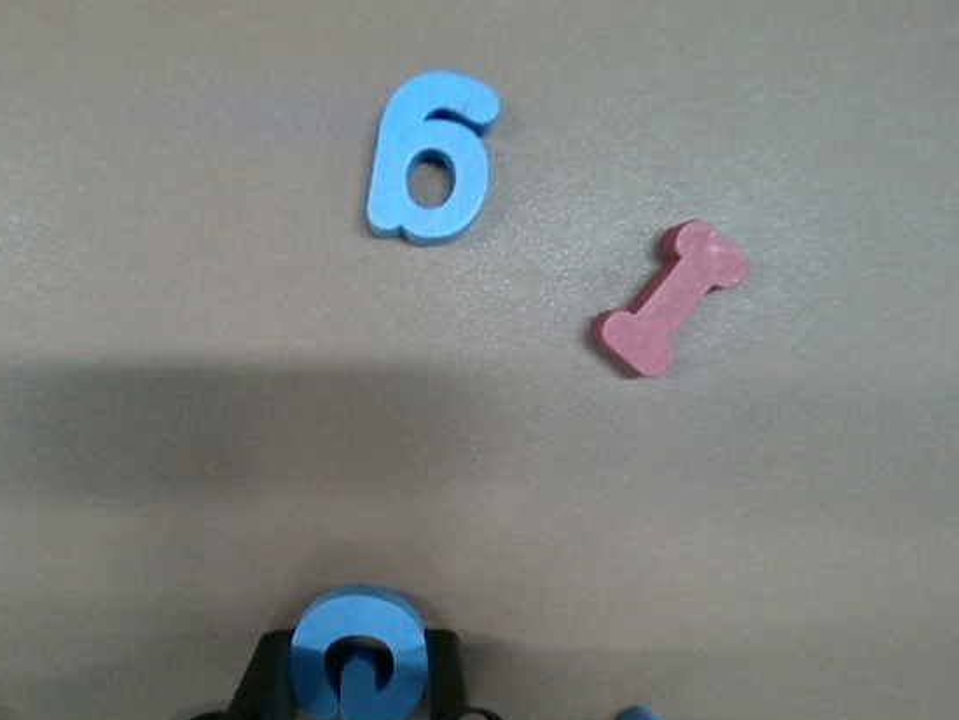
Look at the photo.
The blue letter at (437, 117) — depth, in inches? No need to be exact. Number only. 5
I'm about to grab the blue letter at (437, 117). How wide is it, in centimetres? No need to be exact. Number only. 2
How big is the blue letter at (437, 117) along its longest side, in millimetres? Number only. 34
